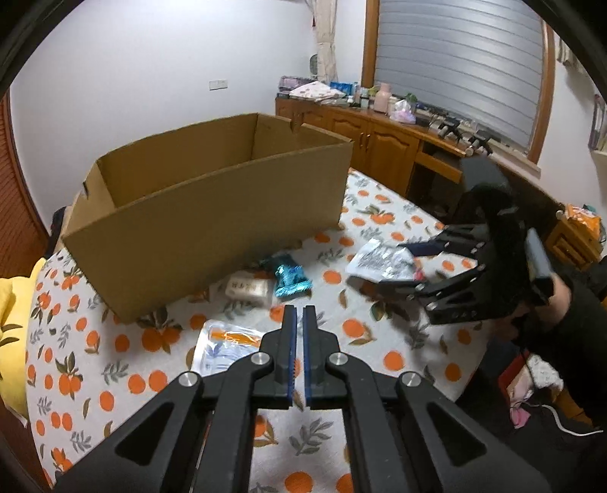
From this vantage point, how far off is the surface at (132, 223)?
0.139 meters
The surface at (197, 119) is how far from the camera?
1.649 meters
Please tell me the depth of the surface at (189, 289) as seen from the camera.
0.219 meters
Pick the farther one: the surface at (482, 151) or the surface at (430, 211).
the surface at (430, 211)
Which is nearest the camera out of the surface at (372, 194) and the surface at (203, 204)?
the surface at (203, 204)
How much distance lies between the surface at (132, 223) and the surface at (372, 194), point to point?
0.374 meters
